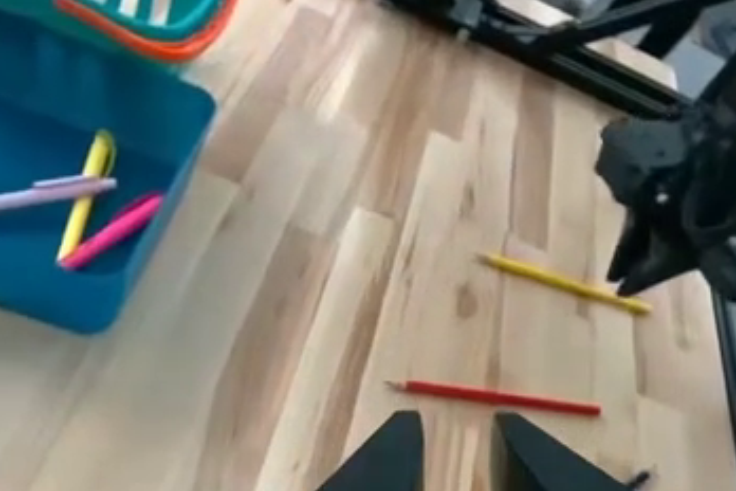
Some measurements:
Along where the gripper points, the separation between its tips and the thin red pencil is 13.4 in.
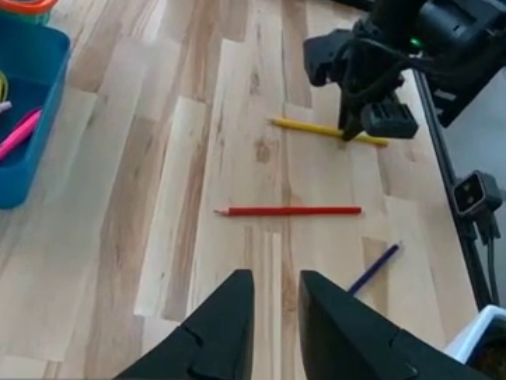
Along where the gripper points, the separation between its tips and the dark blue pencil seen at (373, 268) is 13.3 in.
